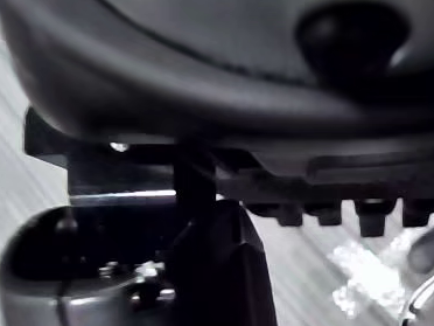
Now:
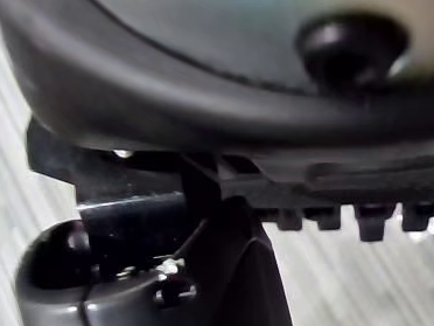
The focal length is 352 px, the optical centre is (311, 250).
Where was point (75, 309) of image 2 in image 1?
moved
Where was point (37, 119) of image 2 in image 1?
on the gripper
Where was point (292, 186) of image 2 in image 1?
on the gripper
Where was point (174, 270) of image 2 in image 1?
moved
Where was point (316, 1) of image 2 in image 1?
moved
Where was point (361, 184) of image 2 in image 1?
on the gripper
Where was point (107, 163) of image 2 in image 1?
on the gripper
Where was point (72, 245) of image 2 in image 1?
on the gripper
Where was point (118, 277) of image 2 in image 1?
on the gripper
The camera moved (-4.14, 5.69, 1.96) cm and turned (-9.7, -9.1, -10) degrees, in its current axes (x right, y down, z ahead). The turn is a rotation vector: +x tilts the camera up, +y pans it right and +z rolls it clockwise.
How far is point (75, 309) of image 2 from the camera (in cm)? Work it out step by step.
In image 1: it moved, so can't triangulate
Depth by eye ≈ 5.2 cm
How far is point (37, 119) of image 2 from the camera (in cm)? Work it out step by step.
In image 1: it moves with the camera, so can't triangulate
Depth by eye ≈ 6.1 cm
